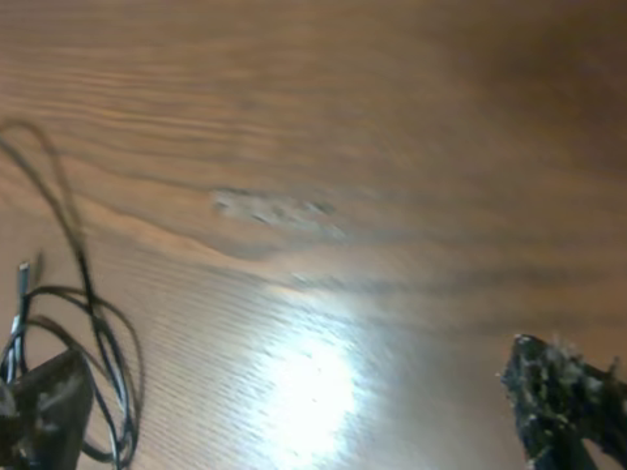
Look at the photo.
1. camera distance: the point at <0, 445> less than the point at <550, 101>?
Yes.
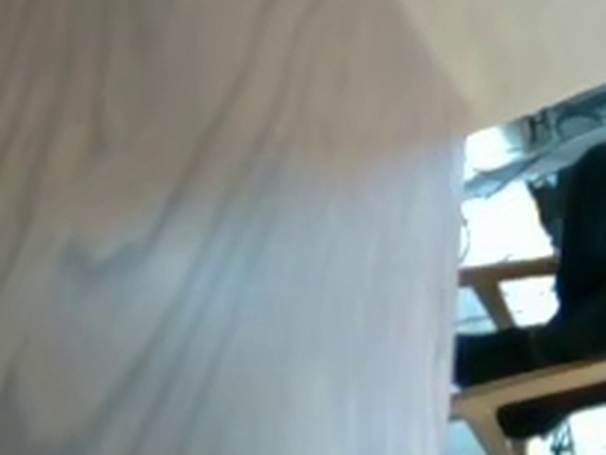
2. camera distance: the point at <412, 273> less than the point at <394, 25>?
Yes.
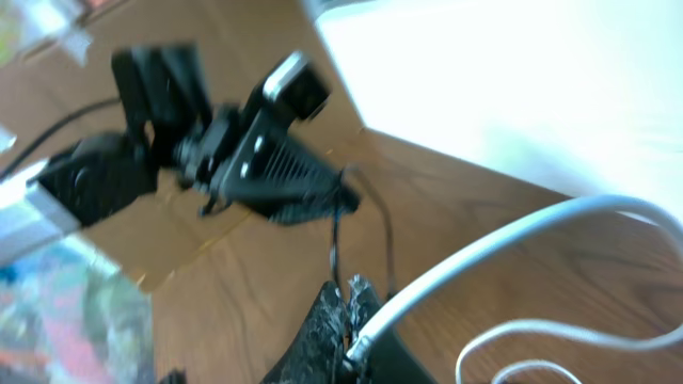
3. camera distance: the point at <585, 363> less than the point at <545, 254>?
Yes.
